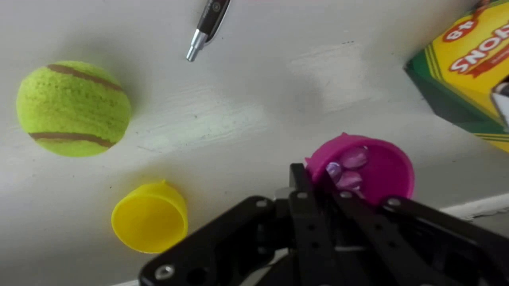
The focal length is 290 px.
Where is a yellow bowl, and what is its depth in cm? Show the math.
Pixel: (149, 223)
Edges: (120, 240), (183, 197)
Size in pixels = √((183 - 120)² + (240 - 197)²) = 76 px
True size ≈ 6.1 cm
Depth = focal length · true size / size in pixels = 290 · 6.1 / 76 = 23.3 cm
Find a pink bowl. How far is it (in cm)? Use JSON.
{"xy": [391, 167], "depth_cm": 17.0}
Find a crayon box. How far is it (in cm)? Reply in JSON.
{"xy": [475, 76], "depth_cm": 16.6}
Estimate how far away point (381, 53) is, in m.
0.221
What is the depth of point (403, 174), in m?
0.165
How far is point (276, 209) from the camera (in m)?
0.125
